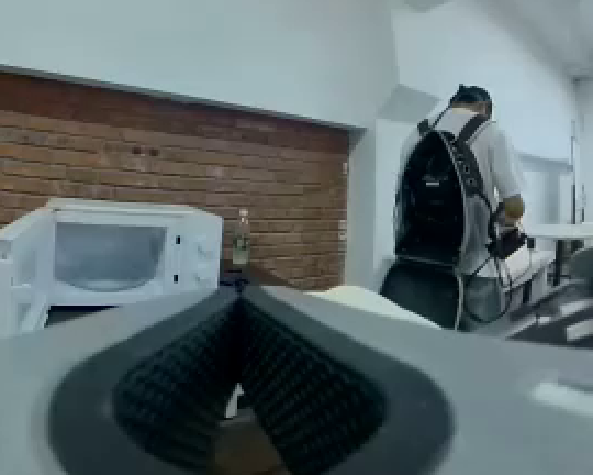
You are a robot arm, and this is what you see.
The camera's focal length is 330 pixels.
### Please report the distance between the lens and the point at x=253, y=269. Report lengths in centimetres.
139.6 cm.

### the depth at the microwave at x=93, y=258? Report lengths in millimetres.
966 mm.

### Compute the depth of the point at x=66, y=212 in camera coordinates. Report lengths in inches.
26.7 in.

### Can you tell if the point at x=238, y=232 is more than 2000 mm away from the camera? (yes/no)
No.

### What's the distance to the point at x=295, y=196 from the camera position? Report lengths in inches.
65.3 in.

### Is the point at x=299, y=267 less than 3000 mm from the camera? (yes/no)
Yes.

